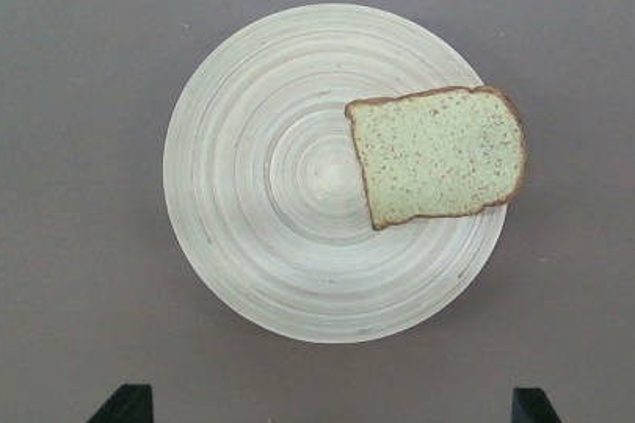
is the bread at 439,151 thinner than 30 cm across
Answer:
yes
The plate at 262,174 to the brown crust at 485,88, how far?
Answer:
21.1 cm
